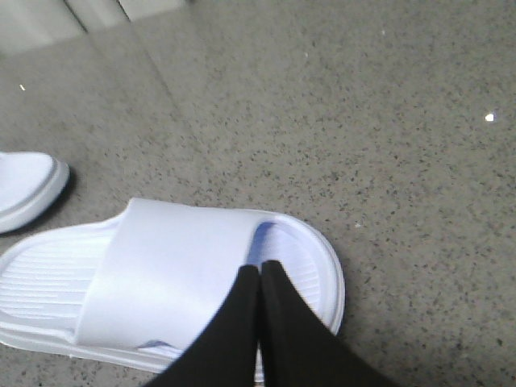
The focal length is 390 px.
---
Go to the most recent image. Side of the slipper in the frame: left.
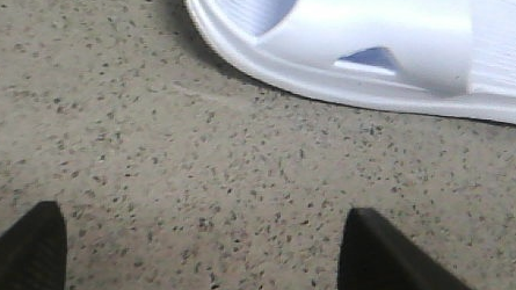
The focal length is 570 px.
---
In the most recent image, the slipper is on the right.
